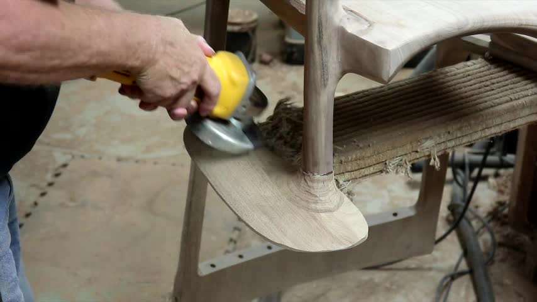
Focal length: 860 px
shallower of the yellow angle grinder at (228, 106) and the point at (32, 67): the point at (32, 67)
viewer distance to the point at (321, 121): 1.160 m
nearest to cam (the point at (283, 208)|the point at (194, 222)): the point at (283, 208)
